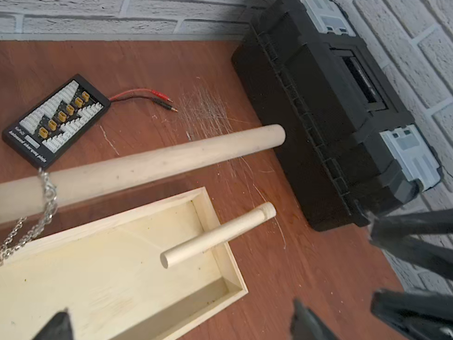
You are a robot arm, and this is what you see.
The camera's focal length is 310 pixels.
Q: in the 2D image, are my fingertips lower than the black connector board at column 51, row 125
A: yes
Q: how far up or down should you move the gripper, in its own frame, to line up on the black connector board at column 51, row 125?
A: down by 8.4cm
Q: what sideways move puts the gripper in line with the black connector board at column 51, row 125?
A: left by 18.1cm
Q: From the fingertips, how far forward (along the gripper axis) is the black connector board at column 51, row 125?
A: 32.6cm
